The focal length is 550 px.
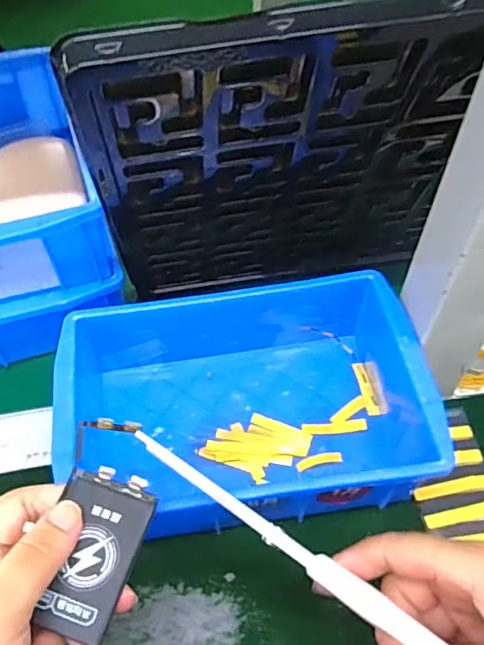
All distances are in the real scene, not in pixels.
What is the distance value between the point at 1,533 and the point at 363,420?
0.215m

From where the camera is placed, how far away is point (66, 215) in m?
0.305

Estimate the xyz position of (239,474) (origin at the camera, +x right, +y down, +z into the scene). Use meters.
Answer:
(-0.002, 0.092, 0.327)

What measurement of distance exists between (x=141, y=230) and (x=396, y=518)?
22.3 cm

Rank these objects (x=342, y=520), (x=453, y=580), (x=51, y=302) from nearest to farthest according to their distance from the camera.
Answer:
(x=453, y=580) → (x=342, y=520) → (x=51, y=302)

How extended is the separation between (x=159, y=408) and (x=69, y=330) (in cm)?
7.7

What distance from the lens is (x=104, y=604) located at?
8.68 inches

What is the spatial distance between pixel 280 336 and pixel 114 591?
0.197 meters

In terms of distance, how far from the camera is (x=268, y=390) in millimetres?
362

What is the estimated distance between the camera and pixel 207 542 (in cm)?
30.2

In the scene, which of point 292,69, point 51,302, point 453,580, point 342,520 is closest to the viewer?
point 453,580

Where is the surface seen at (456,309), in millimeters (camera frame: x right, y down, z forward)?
(112, -6, 293)

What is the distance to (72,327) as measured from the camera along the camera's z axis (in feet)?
1.072

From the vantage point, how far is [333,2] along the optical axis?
20.8cm

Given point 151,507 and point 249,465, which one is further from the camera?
point 249,465

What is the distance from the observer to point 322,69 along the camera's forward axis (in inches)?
9.29

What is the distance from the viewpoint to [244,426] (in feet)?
1.134

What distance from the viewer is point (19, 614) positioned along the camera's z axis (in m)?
0.196

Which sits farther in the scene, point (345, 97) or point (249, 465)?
point (249, 465)

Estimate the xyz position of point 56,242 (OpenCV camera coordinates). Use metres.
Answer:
(-0.107, -0.046, 0.318)

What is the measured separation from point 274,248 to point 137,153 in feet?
0.484

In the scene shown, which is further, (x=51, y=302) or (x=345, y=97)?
(x=51, y=302)

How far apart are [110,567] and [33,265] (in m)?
0.185
